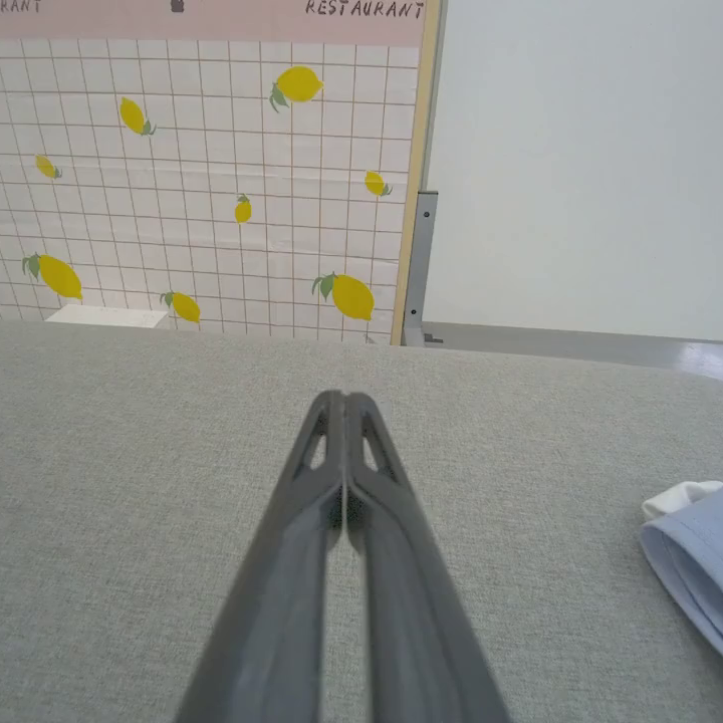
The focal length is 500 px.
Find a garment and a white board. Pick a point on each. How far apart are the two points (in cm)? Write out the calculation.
Garment: at (685, 493), depth ~ 25.9 cm
White board: at (699, 157), depth ~ 92.2 cm
Difference across the image ~ 69.2 cm
Depth difference = 92.2 - 25.9 = 66.3 cm
Distance = sqrt(difference across the image**2 + depth difference**2) = sqrt(69.2**2 + 66.3**2) = 95.8 cm
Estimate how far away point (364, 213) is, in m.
0.879
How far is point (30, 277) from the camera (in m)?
1.017
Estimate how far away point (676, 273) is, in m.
1.038
